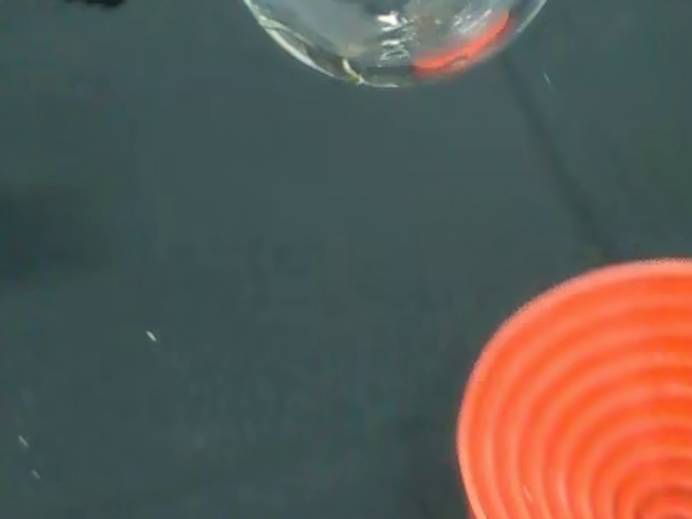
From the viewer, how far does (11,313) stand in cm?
36.1

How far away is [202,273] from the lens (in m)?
0.361

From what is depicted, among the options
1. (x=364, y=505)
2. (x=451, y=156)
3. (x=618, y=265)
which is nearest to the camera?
(x=364, y=505)

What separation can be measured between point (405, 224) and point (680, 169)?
8.9 cm

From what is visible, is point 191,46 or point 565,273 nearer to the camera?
point 565,273

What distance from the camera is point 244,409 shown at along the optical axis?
1.069ft

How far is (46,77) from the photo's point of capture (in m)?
0.443

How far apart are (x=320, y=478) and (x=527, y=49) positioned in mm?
186

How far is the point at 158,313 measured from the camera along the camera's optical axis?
0.353 m

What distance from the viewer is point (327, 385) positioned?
328 millimetres

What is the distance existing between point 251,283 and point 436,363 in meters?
0.067

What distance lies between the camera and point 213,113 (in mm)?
413

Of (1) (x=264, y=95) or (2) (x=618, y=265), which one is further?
(1) (x=264, y=95)

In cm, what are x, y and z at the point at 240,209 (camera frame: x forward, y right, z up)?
(37.8, -3.6, 1.7)

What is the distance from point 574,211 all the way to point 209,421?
0.435 ft

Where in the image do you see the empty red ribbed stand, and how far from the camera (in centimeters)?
[682, 452], 26.2 centimeters

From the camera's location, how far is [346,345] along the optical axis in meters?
0.336

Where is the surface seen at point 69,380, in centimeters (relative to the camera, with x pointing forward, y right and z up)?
(34.0, -8.5, -3.7)
